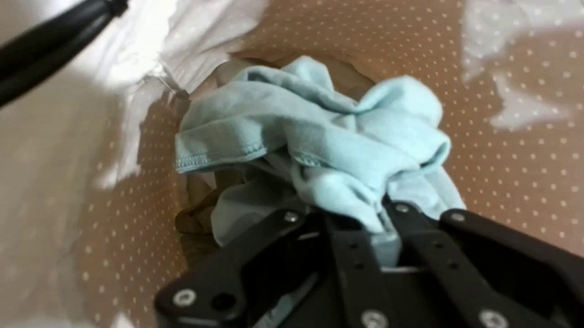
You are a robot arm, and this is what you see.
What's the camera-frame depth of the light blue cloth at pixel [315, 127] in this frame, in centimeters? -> ~13.0 cm
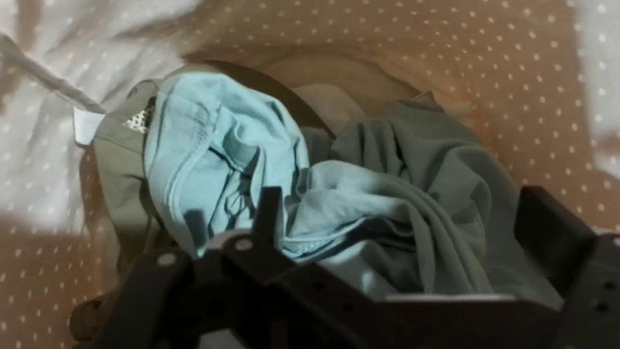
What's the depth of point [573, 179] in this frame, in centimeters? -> ~25.1 cm
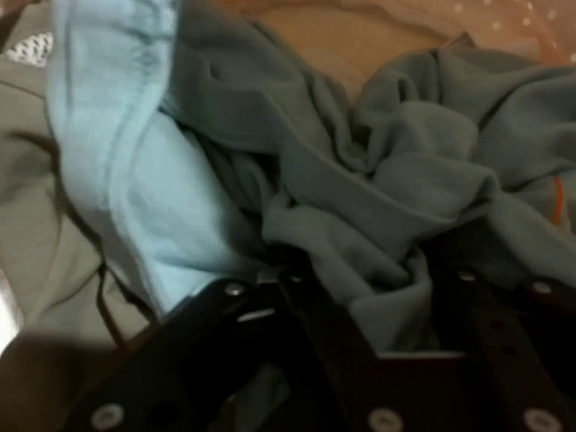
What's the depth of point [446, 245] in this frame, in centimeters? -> ~14.3 cm
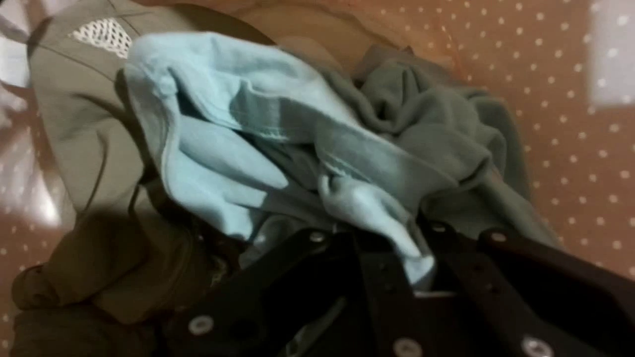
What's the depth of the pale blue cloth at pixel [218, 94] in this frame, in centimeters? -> ~14.3 cm
